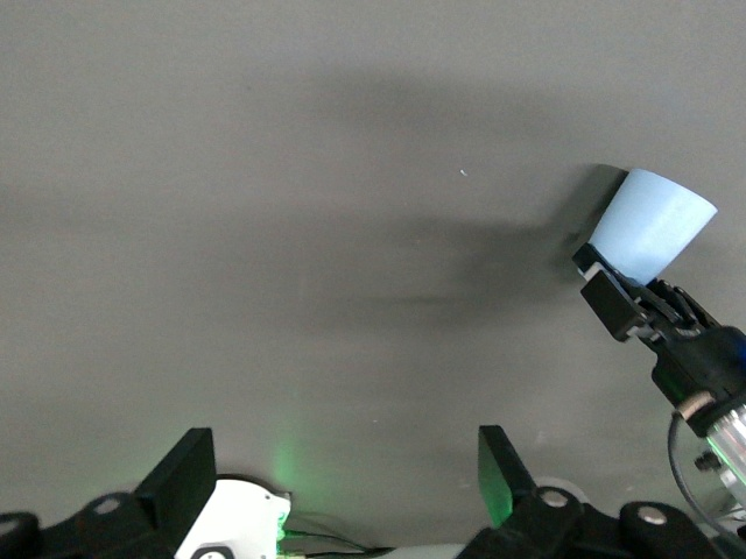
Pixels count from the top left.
will need to grip the cup, how wide is it
a: 16.1 centimeters
b: 76.7 centimeters
c: 7.4 centimeters
d: 35.1 centimeters
-> c: 7.4 centimeters
From the camera, how far is the cup?
a: 83.0 centimeters
b: 38.7 centimeters
-> b: 38.7 centimeters
